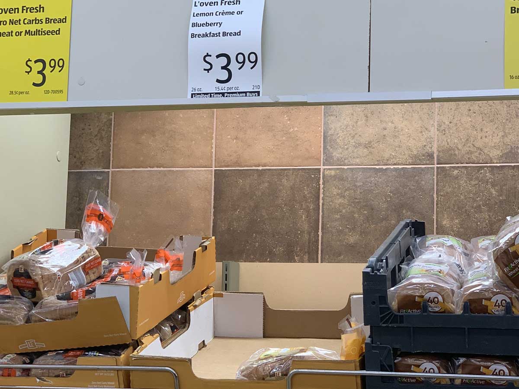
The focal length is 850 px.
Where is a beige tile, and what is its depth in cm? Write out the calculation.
Position in the image: (379, 134)
Edges: (325, 136), (433, 133)
Size in the image = √((433 − 325)² + (136 − 133)²) = 108 px
Actual size ≈ 30.5 cm
Distance from the camera = focal length × actual size / size in the image = 850 × 30.5 / 108 = 240.0 cm
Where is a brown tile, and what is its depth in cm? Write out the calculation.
Position in the image: (371, 208)
Edges: (322, 234), (434, 174)
Size in the image = √((434 − 322)² + (234 − 174)²) = 127 px
Actual size ≈ 35.5 cm
Distance from the camera = focal length × actual size / size in the image = 850 × 35.5 / 127 = 237.6 cm
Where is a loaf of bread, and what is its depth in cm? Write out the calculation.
Position in the image: (278, 361)
Edges: (236, 373), (334, 351)
Size in the image = √((334 − 236)² + (373 − 351)²) = 100 px
Actual size ≈ 18.4 cm
Distance from the camera = focal length × actual size / size in the image = 850 × 18.4 / 100 = 156.4 cm
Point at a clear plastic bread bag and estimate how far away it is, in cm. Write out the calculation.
Position in the image: (64, 256)
Edges: (13, 294), (117, 210)
Size in the image = √((117 − 13)² + (294 − 210)²) = 134 px
Actual size ≈ 27.5 cm
Distance from the camera = focal length × actual size / size in the image = 850 × 27.5 / 134 = 174.4 cm
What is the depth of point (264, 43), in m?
1.385
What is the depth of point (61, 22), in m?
1.444
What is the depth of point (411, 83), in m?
1.351
